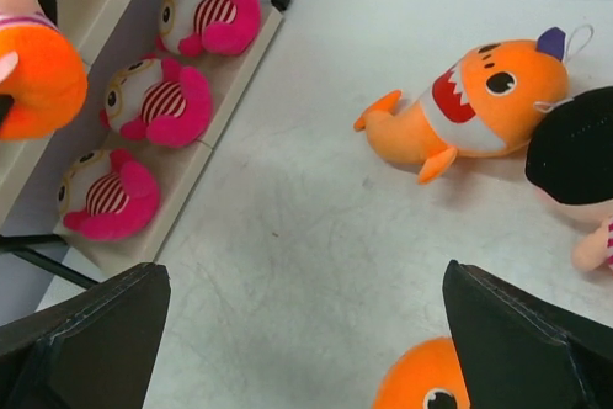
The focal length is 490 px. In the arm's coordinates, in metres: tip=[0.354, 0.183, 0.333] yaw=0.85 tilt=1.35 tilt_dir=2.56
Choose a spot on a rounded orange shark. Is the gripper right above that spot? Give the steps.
Rounded orange shark: pixel (479, 111)
Spot straight below the gripper: (508, 370)
Gap right in the picture ≈ 0.026 m (measured in the arm's xy plane; from this camera angle, the point appears left of the landing spot)
Gap up in the picture ≈ 0.200 m
Picture right, in the arm's axes = (cos(yaw), sin(yaw)) = (cos(0.85), sin(0.85)) = (0.660, 0.751)
Picture up, in the arm's axes = (-sin(yaw), cos(yaw)) = (-0.751, 0.660)
Move = gap right · picture right + gap up · picture up = 0.026 · (0.660, 0.751) + 0.200 · (-0.751, 0.660) = (-0.133, 0.152) m
Goal = tip + move = (0.354, 0.183) + (-0.133, 0.152) = (0.221, 0.335) m
Length of the move = √((-0.133)² + 0.152²) = 0.202 m
Lined up (within 0.02 m)? 0.202 ≥ 0.02, so no
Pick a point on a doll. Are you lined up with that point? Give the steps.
Doll: pixel (606, 158)
Spot straight below the gripper: (508, 370)
Gap right in the picture ≈ 0.106 m
Gap up in the picture ≈ 0.132 m
Picture right, in the arm's axes = (cos(yaw), sin(yaw)) = (cos(0.85), sin(0.85)) = (0.660, 0.751)
Picture up, in the arm's axes = (-sin(yaw), cos(yaw)) = (-0.751, 0.660)
Move = gap right · picture right + gap up · picture up = 0.106 · (0.660, 0.751) + 0.132 · (-0.751, 0.660) = (-0.029, 0.167) m
Goal = tip + move = (0.354, 0.183) + (-0.029, 0.167) = (0.325, 0.350) m
Length of the move = √((-0.029)² + 0.167²) = 0.169 m
Lined up (within 0.02 m)? 0.169 ≥ 0.02, so no
